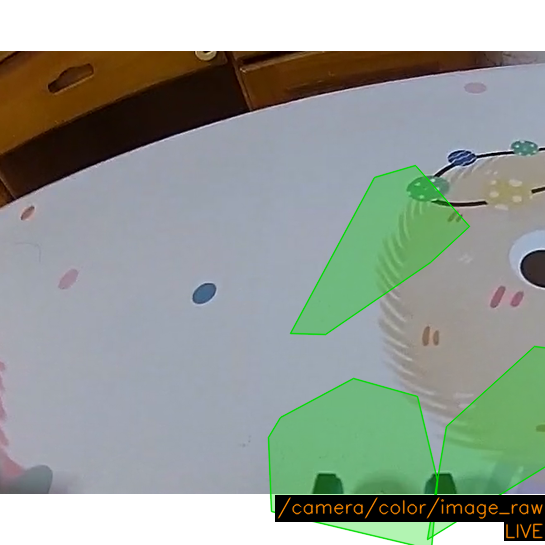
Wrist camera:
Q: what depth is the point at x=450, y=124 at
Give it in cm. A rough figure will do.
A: 23
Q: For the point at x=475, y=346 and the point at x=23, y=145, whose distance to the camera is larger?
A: point at x=23, y=145
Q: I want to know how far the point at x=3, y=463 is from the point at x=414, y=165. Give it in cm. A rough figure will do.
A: 22
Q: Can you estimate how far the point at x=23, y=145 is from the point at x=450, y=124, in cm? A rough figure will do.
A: 81
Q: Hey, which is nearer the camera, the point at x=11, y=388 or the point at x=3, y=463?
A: point at x=3, y=463
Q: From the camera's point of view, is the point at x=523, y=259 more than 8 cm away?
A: Yes
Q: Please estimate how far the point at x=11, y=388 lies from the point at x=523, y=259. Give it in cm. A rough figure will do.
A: 22
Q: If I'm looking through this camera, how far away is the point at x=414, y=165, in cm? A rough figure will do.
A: 22
